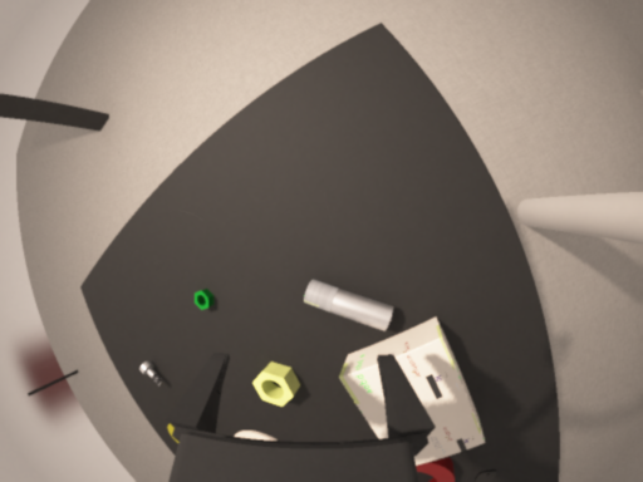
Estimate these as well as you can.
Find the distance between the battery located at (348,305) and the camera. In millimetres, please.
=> 202 mm
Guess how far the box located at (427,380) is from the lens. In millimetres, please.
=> 171 mm
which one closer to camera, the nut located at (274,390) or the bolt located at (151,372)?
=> The nut
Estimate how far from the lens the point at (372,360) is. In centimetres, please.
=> 19.1 cm
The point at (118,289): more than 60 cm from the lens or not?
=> No
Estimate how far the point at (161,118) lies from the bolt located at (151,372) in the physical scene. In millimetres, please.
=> 1251 mm
